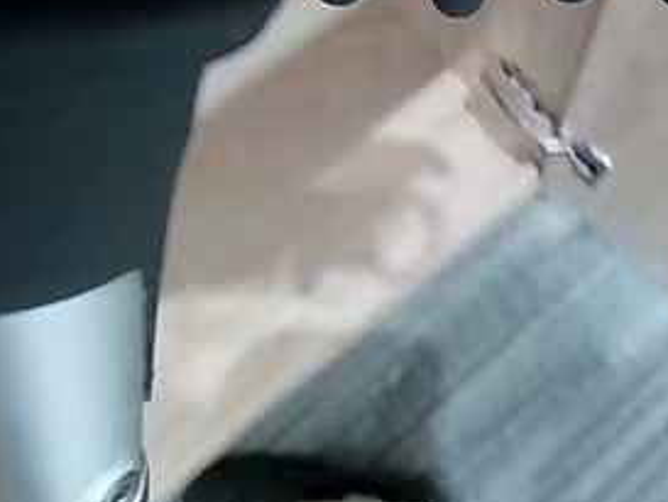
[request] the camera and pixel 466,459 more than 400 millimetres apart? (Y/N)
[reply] Y
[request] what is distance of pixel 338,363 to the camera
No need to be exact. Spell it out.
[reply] Six hundred fifteen millimetres
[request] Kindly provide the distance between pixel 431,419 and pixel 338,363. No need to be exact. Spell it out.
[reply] Eighty-four millimetres
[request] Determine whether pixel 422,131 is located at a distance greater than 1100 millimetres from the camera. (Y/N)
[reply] N
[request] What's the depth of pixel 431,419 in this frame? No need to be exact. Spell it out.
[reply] Six hundred ten millimetres
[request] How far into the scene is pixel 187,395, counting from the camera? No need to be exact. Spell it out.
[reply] Five hundred forty-six millimetres
